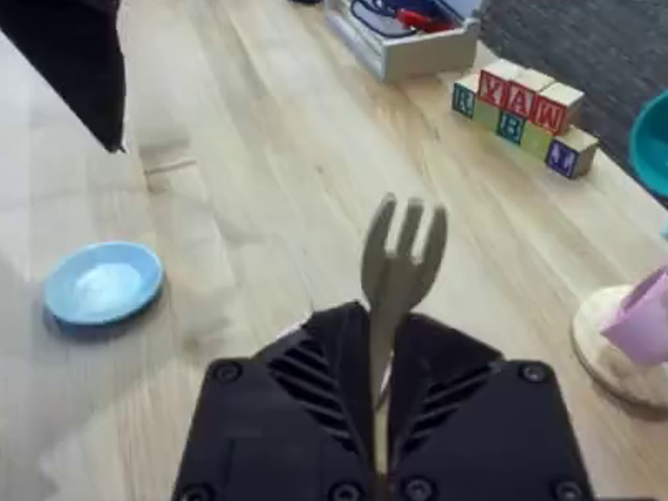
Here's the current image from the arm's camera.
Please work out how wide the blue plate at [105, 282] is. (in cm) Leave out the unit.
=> 7.9
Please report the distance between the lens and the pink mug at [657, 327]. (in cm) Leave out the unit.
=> 32.4
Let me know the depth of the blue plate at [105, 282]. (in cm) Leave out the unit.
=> 43.1
